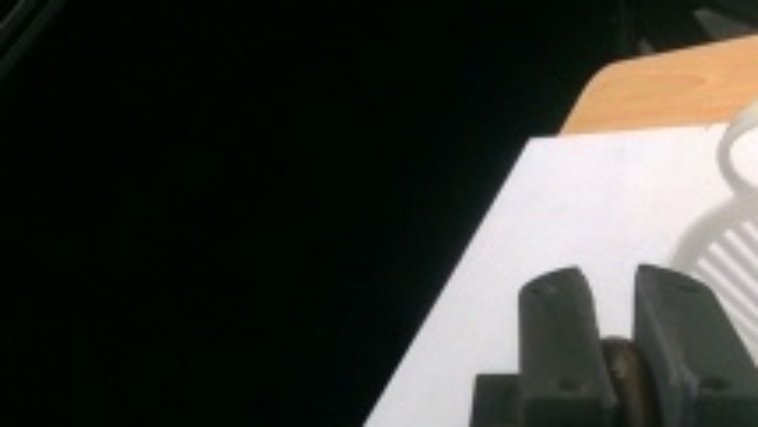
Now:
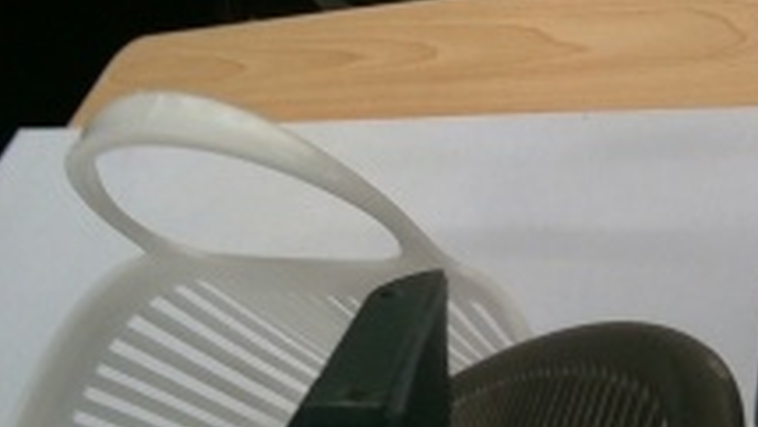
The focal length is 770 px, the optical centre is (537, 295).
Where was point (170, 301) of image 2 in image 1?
[737, 233]
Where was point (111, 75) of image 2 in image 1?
[587, 95]
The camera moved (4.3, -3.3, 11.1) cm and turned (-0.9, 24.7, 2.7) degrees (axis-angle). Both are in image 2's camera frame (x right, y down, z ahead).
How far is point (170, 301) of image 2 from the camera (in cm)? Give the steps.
Match in image 1: (737, 233)
Lens distortion: small
With the camera's turn undone = (737, 233) rotated by (0.9, -24.7, -2.7) degrees = (396, 220)
Shift in x = 396 - 170 = 226 px
Pixels from centre = 396 - 537 = -141 px
Depth = (focal length · move right - pixels from centre · move ahead) / shift = (770 · 4.3 - (-141) · 11.1) / 226 = (3311 - (-1565.1)) / 226 = 4876.1 / 226 = 21.6 cm
